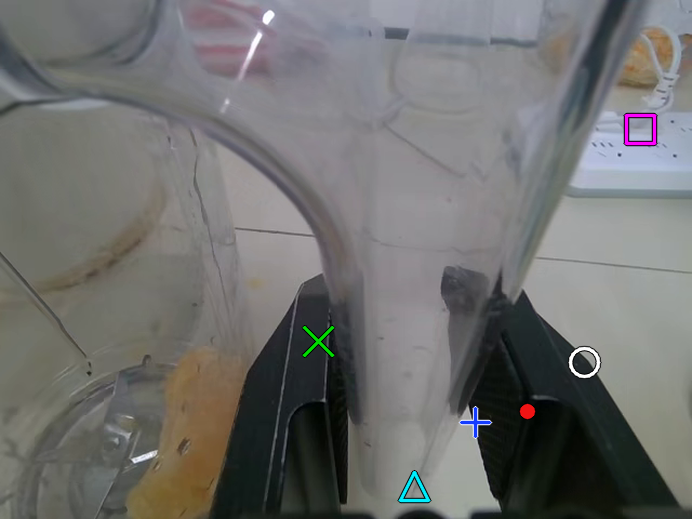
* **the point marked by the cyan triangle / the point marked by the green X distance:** 5.7 centimeters
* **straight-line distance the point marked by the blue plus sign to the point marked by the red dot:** 1.9 centimeters
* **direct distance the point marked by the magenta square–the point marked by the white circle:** 36.2 centimeters
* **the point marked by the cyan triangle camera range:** 10.1 centimeters
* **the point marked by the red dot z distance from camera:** 6.1 centimeters
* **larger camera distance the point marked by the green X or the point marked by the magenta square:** the point marked by the magenta square
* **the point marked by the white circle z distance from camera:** 6.5 centimeters
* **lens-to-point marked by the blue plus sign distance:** 7.8 centimeters
